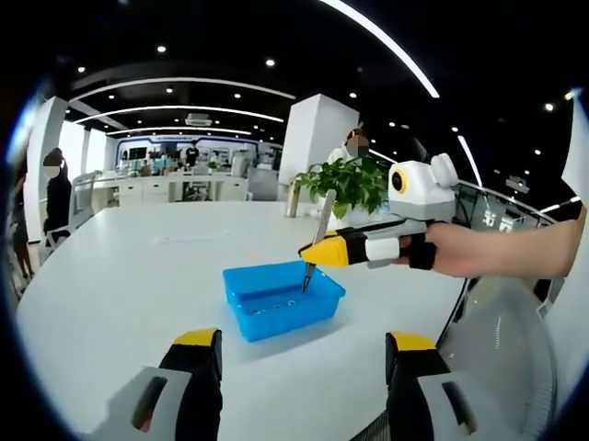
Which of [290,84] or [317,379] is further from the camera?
[290,84]

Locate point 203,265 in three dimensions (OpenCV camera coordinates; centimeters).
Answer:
(-22.7, 5.9, 38.9)

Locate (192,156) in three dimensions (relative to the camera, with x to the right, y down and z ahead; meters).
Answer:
(-2.792, -2.060, 3.907)

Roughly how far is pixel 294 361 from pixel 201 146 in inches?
202.89

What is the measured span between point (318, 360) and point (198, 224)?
614mm

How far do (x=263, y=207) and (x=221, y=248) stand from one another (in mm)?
604

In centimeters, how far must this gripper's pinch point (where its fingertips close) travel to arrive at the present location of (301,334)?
16.9

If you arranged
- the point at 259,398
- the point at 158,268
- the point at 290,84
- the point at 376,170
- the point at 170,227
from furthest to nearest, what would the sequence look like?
the point at 290,84, the point at 376,170, the point at 170,227, the point at 158,268, the point at 259,398

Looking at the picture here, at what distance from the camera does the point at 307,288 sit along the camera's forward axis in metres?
0.37

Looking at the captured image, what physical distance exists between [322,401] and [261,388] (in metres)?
0.07

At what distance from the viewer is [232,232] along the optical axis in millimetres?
608

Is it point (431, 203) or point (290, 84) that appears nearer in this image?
point (431, 203)

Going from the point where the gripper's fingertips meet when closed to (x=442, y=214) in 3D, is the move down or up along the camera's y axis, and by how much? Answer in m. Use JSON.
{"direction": "up", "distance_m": 0.085}

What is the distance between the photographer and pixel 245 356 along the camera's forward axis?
20.6 centimetres

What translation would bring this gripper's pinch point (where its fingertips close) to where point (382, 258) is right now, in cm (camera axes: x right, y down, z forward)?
(7.0, -4.0, 6.0)

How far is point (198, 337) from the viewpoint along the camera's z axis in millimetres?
84

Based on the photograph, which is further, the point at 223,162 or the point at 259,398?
the point at 223,162

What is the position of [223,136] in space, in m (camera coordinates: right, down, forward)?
(-2.097, -2.635, 4.125)

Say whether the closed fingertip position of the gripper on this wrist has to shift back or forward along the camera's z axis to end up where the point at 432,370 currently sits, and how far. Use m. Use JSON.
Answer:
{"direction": "back", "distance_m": 0.059}

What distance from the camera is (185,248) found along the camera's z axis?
0.44 m

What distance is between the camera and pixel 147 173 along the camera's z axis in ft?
10.90

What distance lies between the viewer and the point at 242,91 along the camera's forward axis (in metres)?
2.82

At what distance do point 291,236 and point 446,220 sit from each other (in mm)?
532

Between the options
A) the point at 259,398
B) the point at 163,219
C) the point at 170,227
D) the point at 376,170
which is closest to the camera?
the point at 259,398

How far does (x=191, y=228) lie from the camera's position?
1.912 feet

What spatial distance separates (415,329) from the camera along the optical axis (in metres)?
0.29

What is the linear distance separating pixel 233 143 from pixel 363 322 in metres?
5.05
